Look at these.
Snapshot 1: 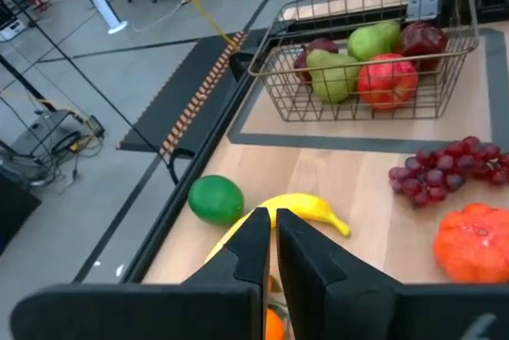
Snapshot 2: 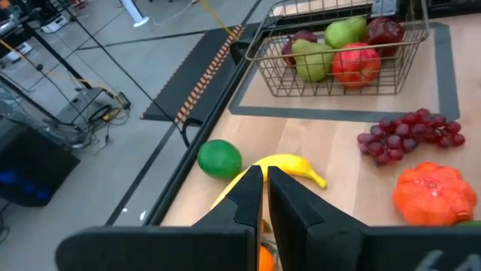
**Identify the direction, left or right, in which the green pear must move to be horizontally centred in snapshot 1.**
Left

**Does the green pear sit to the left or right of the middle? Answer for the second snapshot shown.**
Right

